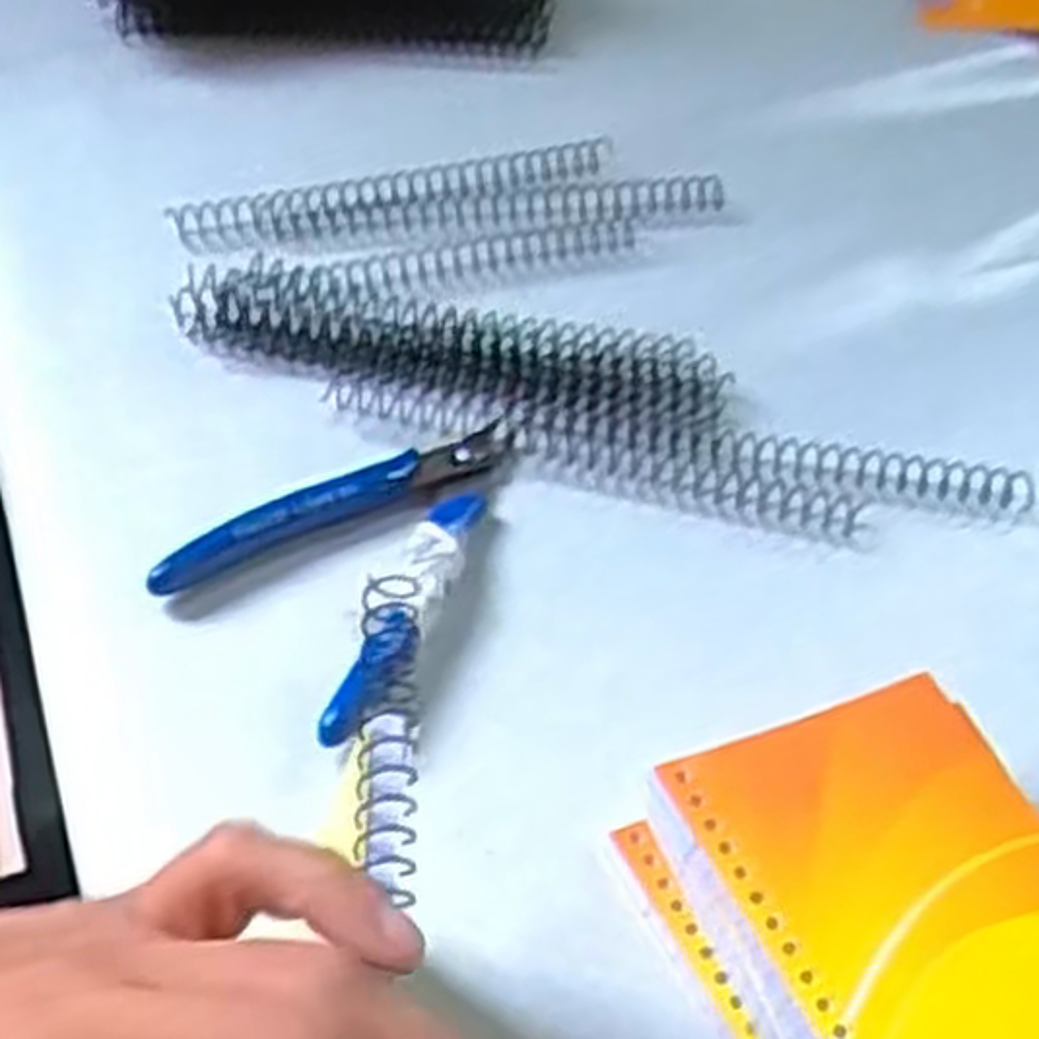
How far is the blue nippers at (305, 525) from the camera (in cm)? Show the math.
Endpoints: (147, 581), (510, 437)
Actual size ≈ 10.9 cm
Size in pixels = sqrt((510 - 147)^2 + (581 - 437)^2) = 391 px
Focal length ≈ 1480 px
Depth = focal length * actual size / size in pixels = 1480 * 10.9 / 391 = 41.3 cm
